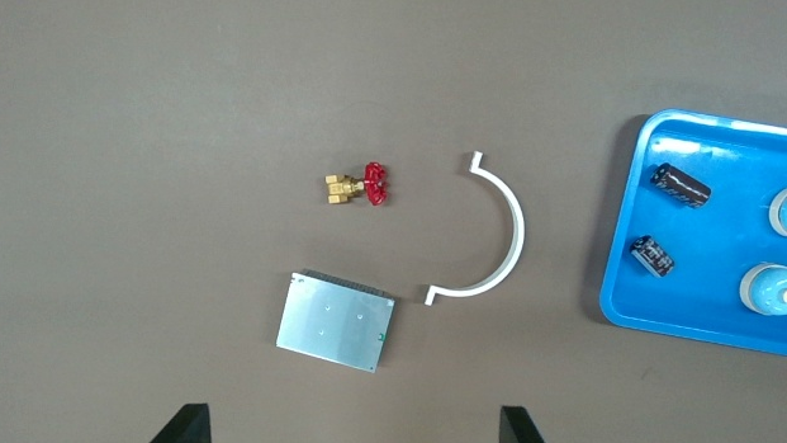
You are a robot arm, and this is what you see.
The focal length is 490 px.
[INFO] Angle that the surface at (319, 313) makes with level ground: 0°
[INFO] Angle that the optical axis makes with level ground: 84°
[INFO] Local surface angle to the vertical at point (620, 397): 90°
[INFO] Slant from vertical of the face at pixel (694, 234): 89°
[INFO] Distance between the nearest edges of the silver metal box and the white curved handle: 0.04 m
